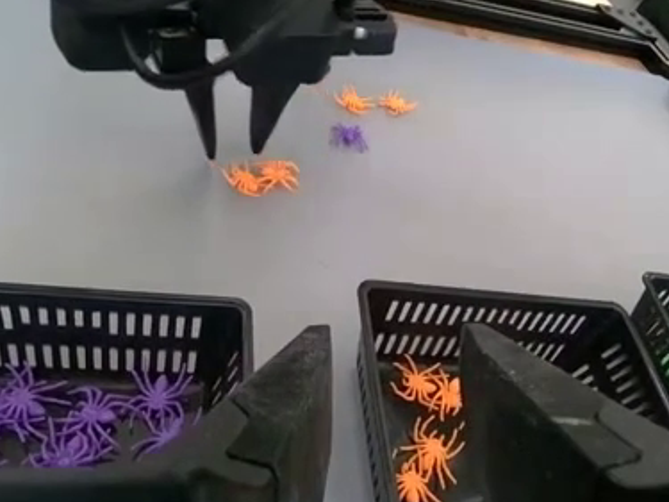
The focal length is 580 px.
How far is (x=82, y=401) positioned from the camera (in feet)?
0.846

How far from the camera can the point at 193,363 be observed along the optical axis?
0.893 ft

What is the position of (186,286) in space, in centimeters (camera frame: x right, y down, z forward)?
(-8.1, 2.0, 32.0)

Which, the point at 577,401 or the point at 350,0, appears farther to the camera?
the point at 350,0

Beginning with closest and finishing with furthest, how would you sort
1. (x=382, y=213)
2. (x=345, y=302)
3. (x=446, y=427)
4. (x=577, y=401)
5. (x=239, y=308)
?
1. (x=577, y=401)
2. (x=239, y=308)
3. (x=446, y=427)
4. (x=345, y=302)
5. (x=382, y=213)

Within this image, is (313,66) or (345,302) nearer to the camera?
(313,66)

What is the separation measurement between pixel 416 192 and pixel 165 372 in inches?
8.99

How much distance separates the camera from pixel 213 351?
0.266 metres

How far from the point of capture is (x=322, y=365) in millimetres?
85

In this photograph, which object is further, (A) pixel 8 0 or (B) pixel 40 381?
(A) pixel 8 0

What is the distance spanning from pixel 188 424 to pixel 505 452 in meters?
0.207

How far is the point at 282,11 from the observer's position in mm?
258

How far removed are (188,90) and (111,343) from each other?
14.4cm

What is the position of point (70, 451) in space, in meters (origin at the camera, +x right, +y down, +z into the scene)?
(-0.111, 0.084, 0.241)

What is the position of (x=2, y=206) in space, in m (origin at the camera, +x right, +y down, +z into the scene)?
(-0.185, -0.025, 0.324)

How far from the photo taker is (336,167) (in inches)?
16.41

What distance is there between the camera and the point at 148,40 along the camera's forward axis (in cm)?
28.2

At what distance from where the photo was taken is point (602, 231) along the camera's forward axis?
1.474 ft

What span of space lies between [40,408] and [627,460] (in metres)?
0.252

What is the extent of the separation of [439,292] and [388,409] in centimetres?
6.7

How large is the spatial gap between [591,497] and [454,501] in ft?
0.769

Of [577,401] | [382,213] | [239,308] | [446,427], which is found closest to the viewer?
[577,401]

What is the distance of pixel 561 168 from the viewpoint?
492 millimetres
